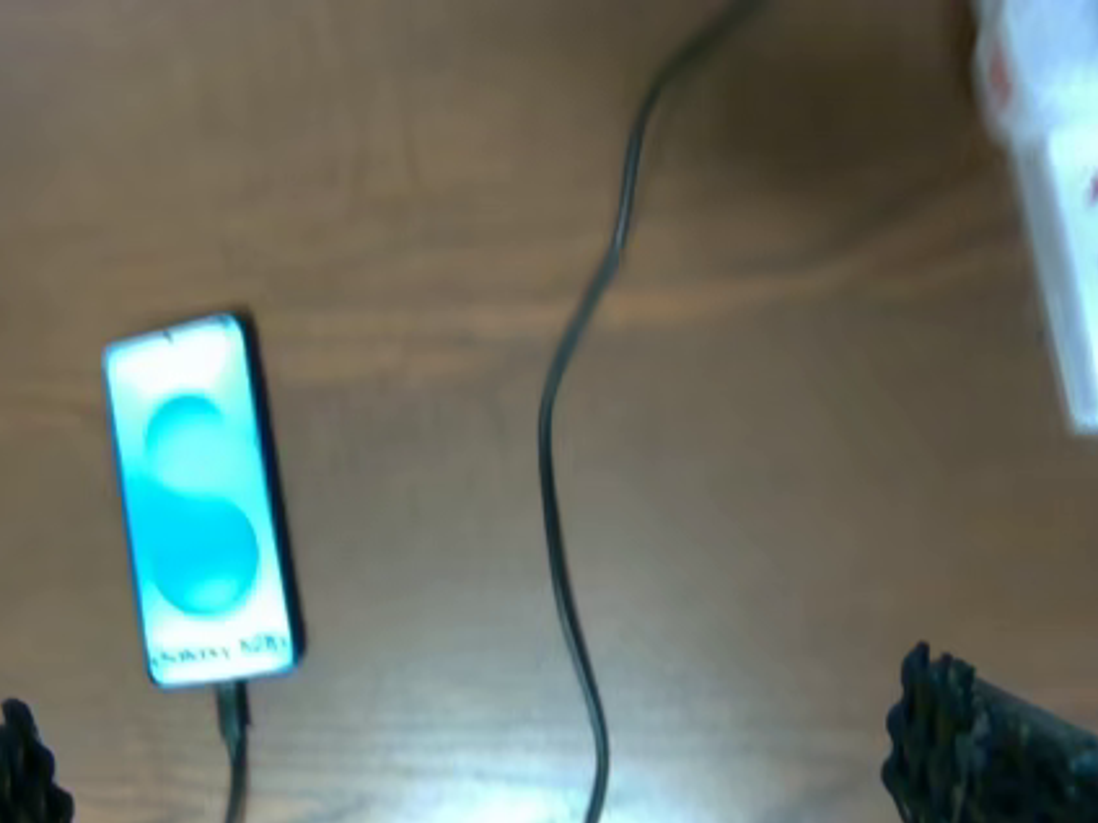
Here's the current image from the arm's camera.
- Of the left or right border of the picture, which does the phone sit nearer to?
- Left.
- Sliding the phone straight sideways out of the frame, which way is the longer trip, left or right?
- Right.
